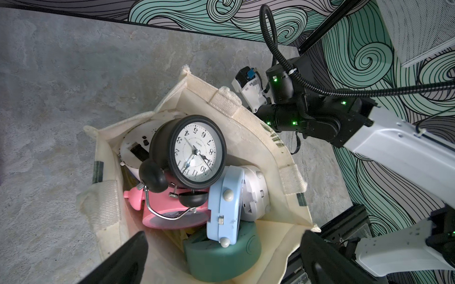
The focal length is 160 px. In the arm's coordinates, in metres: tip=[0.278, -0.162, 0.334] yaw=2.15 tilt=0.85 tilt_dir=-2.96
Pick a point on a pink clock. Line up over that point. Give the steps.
Pink clock: pixel (166, 205)
Spot straight below the gripper: (183, 214)
Offset right in the picture: about -0.024 m
Offset up in the picture: about 0.011 m
Picture right, in the arm's axes = (cos(yaw), sin(yaw)) = (cos(2.15), sin(2.15)) = (-0.547, 0.837)
Picture up, in the arm's axes = (-sin(yaw), cos(yaw)) = (-0.837, -0.547)
Move = offset right * picture right + offset up * picture up = -0.024 * (-0.547, 0.837) + 0.011 * (-0.837, -0.547) = (0.004, -0.026) m
New position = tip + move = (0.278, -0.162) + (0.004, -0.026) = (0.282, -0.188) m
Distance to move = sqrt(0.004^2 + (-0.026)^2) = 0.026 m
Lined up before the move (within 0.02 m)? 0.026 >= 0.02, so no
